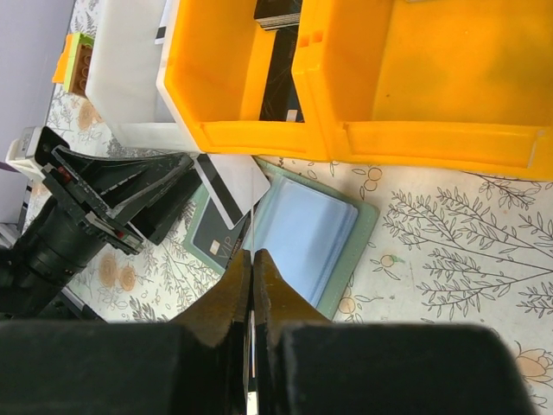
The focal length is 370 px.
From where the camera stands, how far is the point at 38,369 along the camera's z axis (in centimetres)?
3.0

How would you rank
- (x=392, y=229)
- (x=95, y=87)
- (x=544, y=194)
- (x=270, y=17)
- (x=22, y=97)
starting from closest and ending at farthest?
(x=544, y=194) < (x=392, y=229) < (x=270, y=17) < (x=95, y=87) < (x=22, y=97)

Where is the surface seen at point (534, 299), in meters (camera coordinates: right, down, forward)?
(0.135, 0.048, 0.202)

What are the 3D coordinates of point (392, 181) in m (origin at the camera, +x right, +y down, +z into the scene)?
(0.076, -0.017, 0.251)

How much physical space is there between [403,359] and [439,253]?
0.218m

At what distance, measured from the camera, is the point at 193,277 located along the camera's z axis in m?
0.345

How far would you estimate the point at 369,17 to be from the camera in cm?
23.8

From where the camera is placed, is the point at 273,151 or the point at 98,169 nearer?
the point at 273,151

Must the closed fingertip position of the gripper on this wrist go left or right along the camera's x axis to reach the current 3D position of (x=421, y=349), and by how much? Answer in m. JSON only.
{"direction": "right", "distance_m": 0.022}

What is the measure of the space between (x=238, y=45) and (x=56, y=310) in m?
0.379

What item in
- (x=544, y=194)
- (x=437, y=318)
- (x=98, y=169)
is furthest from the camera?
(x=98, y=169)

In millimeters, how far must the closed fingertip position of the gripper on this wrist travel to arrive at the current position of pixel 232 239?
164

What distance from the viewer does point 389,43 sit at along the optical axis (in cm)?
25.9

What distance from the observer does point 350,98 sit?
23.1cm

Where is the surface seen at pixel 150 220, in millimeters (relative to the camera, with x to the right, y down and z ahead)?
(-116, 12, 337)

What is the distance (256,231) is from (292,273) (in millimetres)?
47

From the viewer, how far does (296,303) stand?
0.090 metres

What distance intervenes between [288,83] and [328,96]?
10.3cm

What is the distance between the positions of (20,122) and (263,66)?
531mm

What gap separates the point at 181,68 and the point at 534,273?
0.261 metres

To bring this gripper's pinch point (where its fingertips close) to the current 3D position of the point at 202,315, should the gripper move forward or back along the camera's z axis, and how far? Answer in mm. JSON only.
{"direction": "back", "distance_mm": 68}

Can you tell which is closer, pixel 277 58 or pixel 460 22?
pixel 460 22

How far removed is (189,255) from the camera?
1.146 ft

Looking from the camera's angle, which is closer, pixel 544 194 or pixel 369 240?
pixel 544 194

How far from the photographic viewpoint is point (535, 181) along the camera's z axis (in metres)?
0.208

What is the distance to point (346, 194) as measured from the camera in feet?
0.879

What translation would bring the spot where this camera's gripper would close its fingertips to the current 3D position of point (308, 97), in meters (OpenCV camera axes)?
(0.027, -0.081, 0.062)
